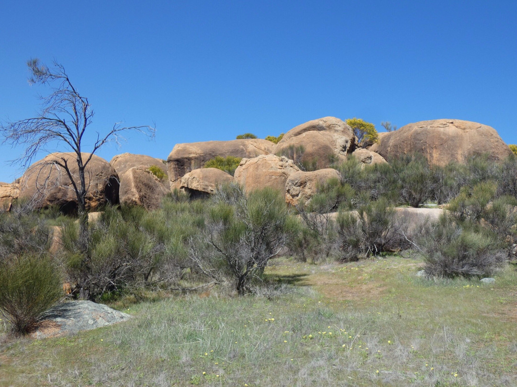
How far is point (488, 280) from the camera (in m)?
10.246
